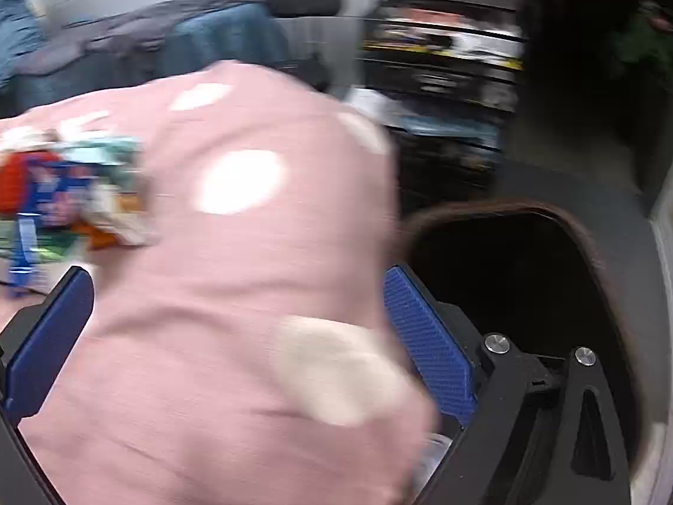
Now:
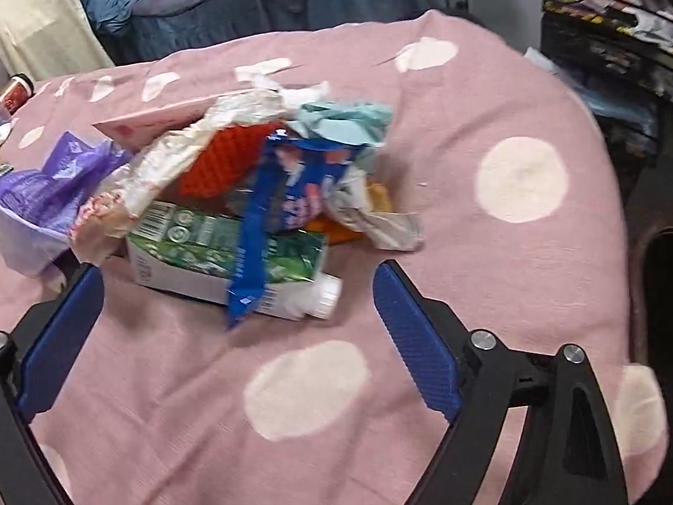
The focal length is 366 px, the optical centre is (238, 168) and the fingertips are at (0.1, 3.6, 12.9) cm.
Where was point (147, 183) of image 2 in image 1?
out of view
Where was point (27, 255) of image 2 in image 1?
out of view
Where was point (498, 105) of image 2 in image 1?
[236, 128]
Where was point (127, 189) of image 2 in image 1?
out of view
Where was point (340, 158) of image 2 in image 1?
[78, 173]
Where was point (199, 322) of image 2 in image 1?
out of view
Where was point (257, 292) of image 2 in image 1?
[27, 271]
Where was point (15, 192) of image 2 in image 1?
out of view
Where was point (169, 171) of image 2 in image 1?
out of view
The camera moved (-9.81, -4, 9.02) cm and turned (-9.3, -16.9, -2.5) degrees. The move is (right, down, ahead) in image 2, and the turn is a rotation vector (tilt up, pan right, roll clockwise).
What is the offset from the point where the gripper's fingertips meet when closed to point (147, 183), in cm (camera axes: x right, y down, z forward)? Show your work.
Same point in image 1: out of view, so can't triangulate
Estimated depth ≈ 18.2 cm
Right of the camera ≈ -4.7 cm
Down from the camera ≈ 0.8 cm
From the fingertips = (right, down, depth) - fingertips = (-4.7, 0.8, 18.2) - (0.1, 3.6, 12.9) = (-4.8, -2.8, 5.3) cm
Is that point where the fingertips would close? no
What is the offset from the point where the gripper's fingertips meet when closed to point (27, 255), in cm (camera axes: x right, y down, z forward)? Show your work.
Same point in image 1: out of view, so can't triangulate
Estimated depth ≈ 22.3 cm
Right of the camera ≈ -15.0 cm
Down from the camera ≈ 6.2 cm
From the fingertips = (right, down, depth) - fingertips = (-15.0, 6.2, 22.3) - (0.1, 3.6, 12.9) = (-15.1, 2.6, 9.4) cm
Is that point where the fingertips would close? no
